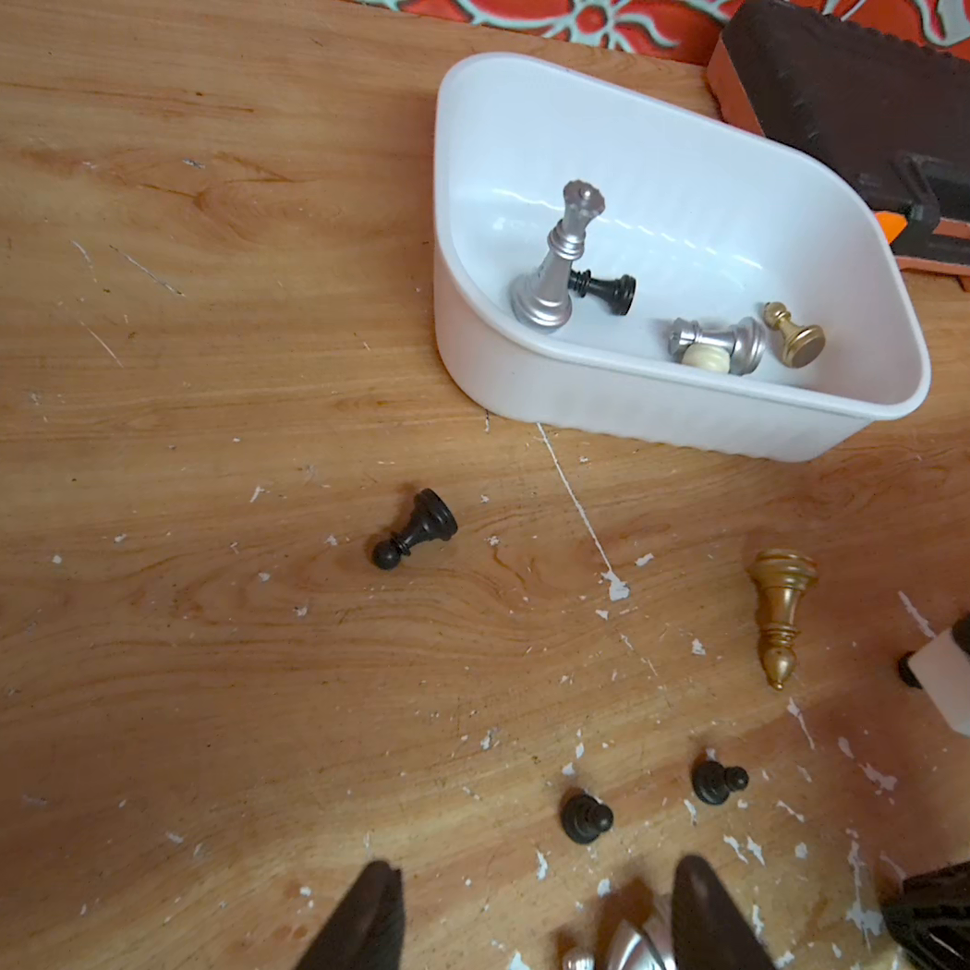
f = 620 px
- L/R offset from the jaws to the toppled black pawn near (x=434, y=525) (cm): 3.8 to the left
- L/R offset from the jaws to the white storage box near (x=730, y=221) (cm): 11.5 to the right
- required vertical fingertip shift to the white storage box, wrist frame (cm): 7.8 up
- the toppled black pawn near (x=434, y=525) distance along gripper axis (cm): 15.3
